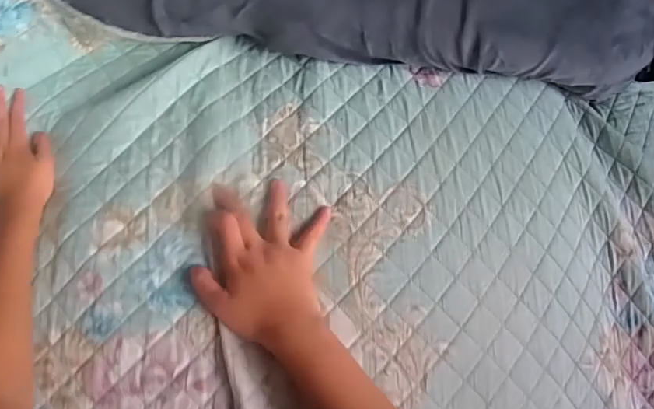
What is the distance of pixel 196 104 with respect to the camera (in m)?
0.477

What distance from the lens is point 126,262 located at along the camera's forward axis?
403mm

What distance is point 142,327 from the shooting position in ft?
1.254

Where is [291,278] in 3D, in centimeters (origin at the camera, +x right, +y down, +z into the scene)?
(-2.8, 6.1, 39.3)

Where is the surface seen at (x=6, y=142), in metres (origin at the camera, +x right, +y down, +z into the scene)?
(-0.341, -0.065, 0.430)

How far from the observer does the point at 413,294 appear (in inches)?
16.99

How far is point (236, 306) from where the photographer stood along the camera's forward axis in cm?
38.2

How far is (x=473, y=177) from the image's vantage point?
49.7cm

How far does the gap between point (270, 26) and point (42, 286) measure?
0.343 m

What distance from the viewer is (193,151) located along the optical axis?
45.9cm

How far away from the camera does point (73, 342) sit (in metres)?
0.366

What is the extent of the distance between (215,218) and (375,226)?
14.9 centimetres

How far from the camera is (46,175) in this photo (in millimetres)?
436

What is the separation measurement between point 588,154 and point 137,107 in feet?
1.821

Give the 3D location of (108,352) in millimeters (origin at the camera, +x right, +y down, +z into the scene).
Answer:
(-181, 131, 366)

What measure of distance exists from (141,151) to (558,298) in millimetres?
458
